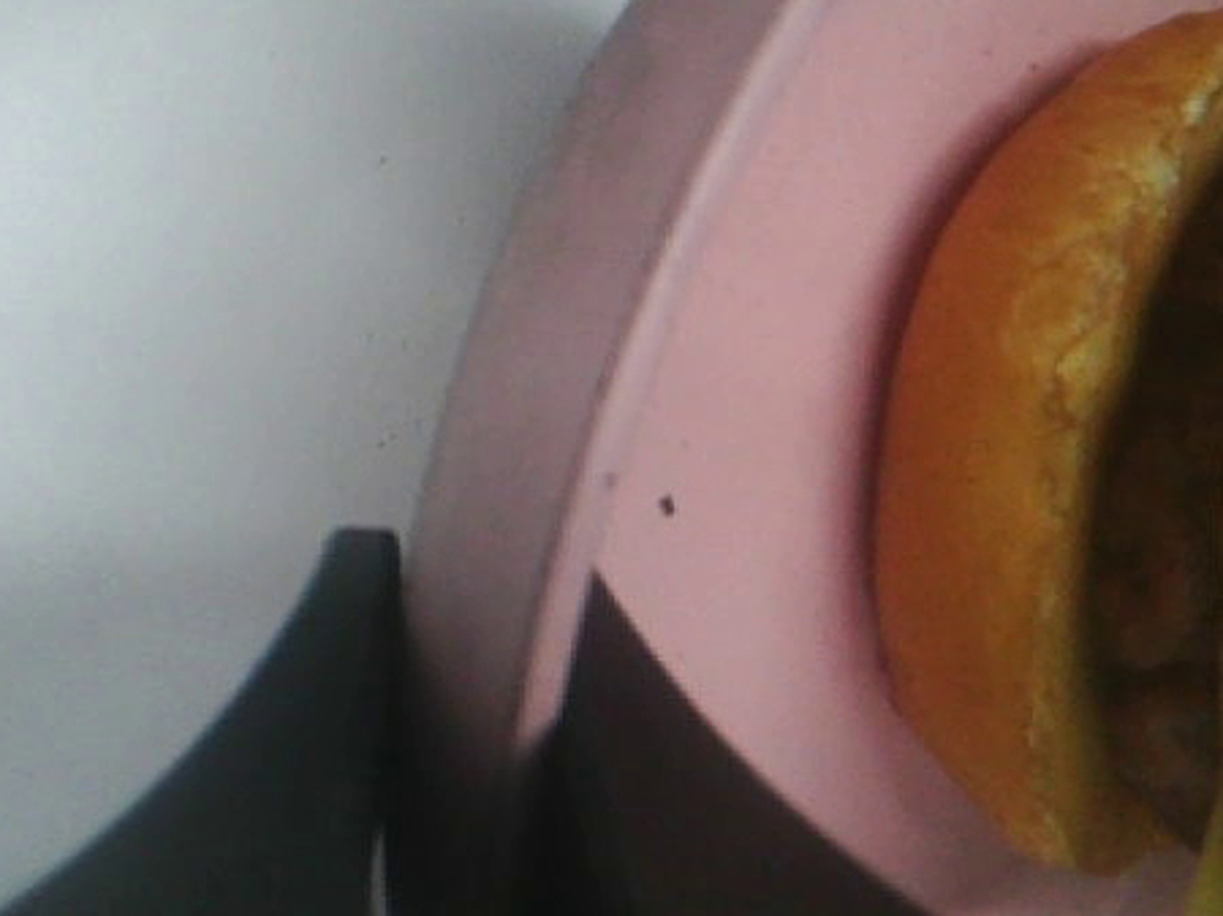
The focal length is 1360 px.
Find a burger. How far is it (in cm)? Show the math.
Position in the image: (1044, 447)
Endpoints: (1067, 866), (1122, 44)
Size in the image = sqrt((1122 - 1067)^2 + (866 - 44)^2) = 824 px
True size ≈ 8.7 cm
Distance from the camera = focal length * true size / size in the image = 1360 * 8.7 / 824 = 14.4 cm
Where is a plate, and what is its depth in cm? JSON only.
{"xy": [773, 226], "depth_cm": 13.3}
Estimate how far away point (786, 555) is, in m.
0.144
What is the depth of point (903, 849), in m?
0.157
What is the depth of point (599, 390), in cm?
8.3
